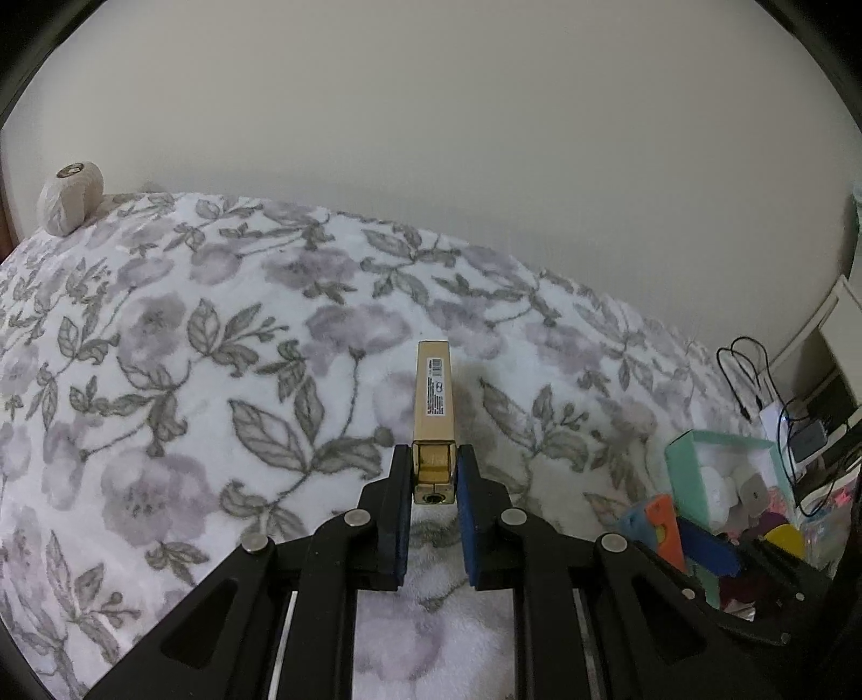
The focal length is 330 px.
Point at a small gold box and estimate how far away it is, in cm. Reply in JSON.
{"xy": [432, 414], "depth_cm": 12.5}
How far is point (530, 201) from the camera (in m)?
0.302
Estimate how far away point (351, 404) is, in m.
0.175
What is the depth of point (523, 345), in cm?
23.7
